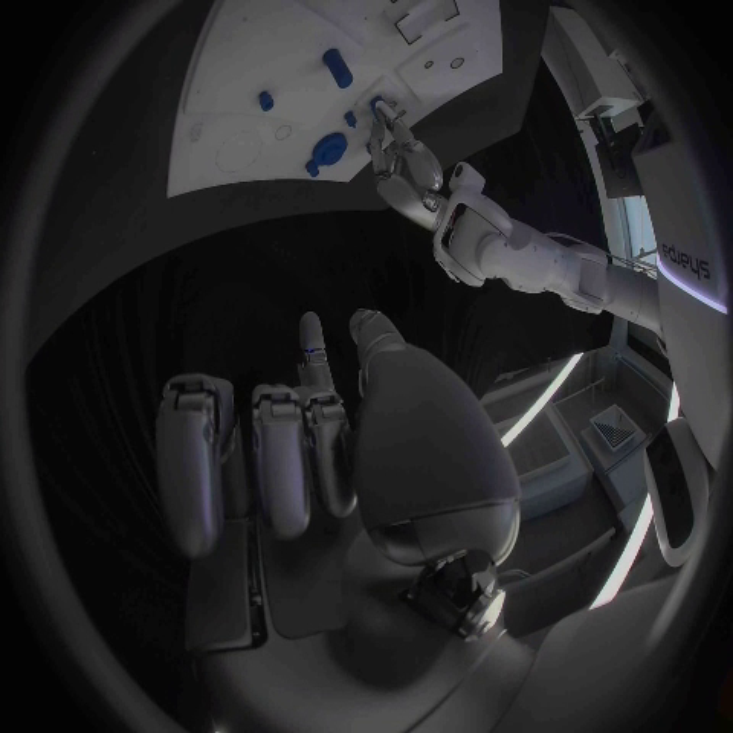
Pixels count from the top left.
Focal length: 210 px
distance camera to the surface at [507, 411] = 2139 mm.
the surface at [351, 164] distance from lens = 349 mm.
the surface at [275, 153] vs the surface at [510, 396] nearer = The surface at [275, 153].
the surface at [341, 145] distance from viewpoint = 257 mm.
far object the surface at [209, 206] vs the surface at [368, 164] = The surface at [368, 164].
